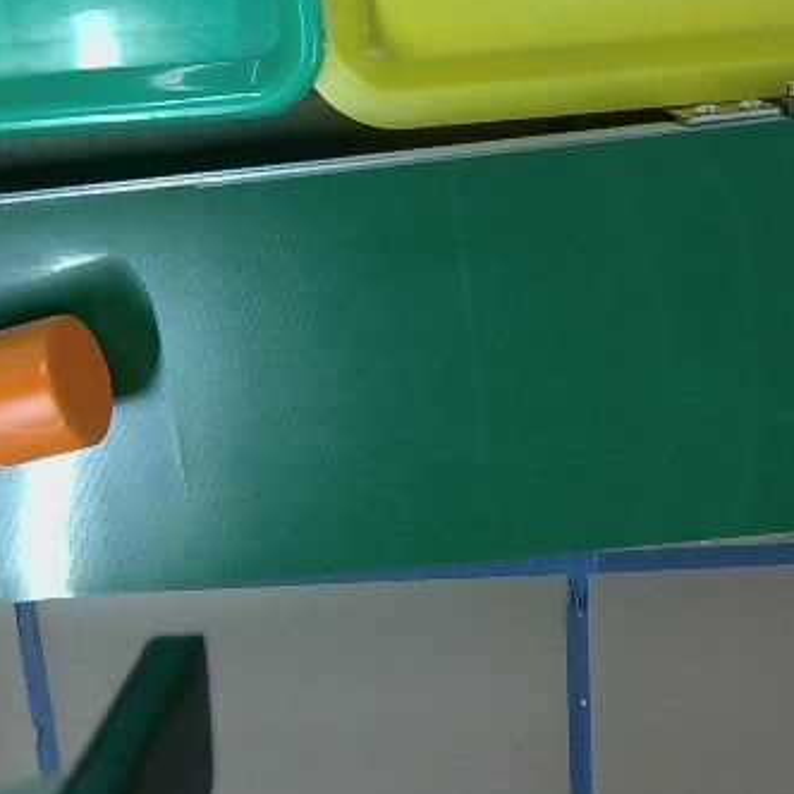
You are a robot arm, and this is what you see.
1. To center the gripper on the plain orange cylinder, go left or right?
left
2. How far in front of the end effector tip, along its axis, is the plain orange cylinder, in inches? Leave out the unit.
8.2
